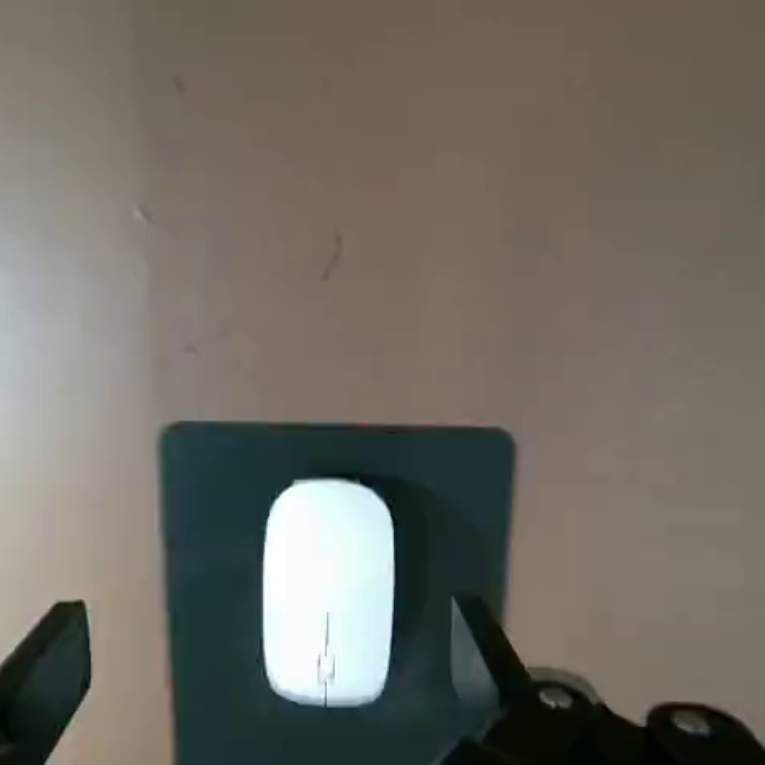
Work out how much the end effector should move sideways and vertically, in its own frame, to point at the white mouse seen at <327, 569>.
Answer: Right by 0.6 in / down by 1.6 in.
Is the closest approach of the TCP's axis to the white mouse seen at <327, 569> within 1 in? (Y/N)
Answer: N.
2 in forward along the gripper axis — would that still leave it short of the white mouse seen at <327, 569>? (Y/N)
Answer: Y.
